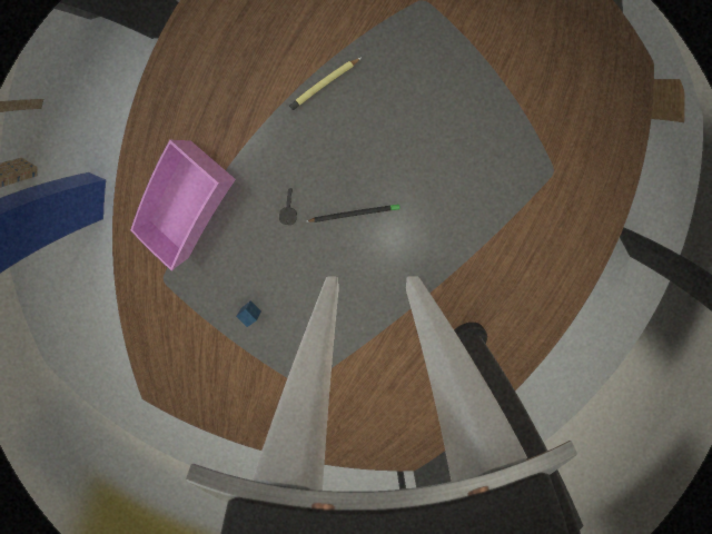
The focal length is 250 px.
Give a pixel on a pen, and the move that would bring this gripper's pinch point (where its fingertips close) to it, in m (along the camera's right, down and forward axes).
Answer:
(323, 83), offset (-0.054, -0.257, 0.121)

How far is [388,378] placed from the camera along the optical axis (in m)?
0.504

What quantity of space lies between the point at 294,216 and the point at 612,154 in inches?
27.98

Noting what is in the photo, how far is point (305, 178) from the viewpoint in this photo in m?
0.332

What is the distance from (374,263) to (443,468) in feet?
4.684

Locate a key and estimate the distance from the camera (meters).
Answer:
[288,211], 0.347 meters

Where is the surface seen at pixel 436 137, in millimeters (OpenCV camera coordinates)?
(117, -189, 314)

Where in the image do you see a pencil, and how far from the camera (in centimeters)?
[355, 213], 34.9 centimeters

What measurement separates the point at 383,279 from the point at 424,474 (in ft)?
5.030

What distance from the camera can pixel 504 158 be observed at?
32.5 cm

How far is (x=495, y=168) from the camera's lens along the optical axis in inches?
13.08

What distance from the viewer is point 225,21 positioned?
0.211 meters

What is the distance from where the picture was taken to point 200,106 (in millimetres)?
271

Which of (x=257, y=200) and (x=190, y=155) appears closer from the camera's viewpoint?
(x=190, y=155)

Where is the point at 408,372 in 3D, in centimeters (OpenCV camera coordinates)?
(11.5, 22.9, 49.8)

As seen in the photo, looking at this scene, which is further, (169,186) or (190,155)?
(169,186)

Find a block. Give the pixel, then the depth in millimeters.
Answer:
(248, 314), 387 millimeters

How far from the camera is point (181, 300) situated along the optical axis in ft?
1.328

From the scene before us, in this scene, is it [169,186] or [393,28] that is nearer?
[393,28]

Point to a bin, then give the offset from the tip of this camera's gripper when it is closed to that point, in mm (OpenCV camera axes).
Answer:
[179, 201], offset (-301, -117, 178)

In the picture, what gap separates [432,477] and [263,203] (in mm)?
1661

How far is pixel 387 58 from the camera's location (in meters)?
0.263
